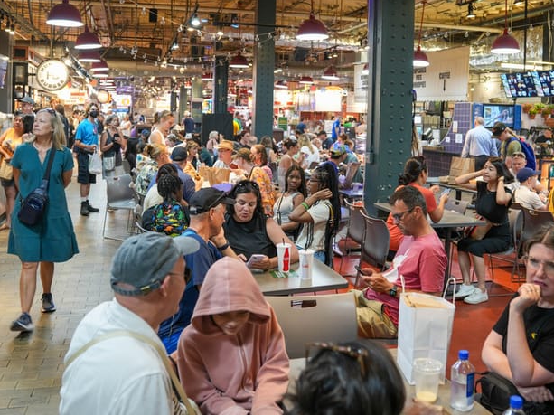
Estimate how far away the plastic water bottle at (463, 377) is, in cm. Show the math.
Edges: (463, 349), (462, 412)
Actual size ≈ 23.4 cm
Size in pixels = sqrt((463 - 462)^2 + (412 - 349)^2) = 63 px
Focal length ≈ 620 px
Depth = focal length * actual size / size in pixels = 620 * 23.4 / 63 = 230.3 cm
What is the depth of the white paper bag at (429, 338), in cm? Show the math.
Edges: (426, 294), (413, 385)
Actual size ≈ 37.4 cm
Size in pixels = sqrt((426 - 413)^2 + (385 - 294)^2) = 92 px
Depth = focal length * actual size / size in pixels = 620 * 37.4 / 92 = 252.0 cm
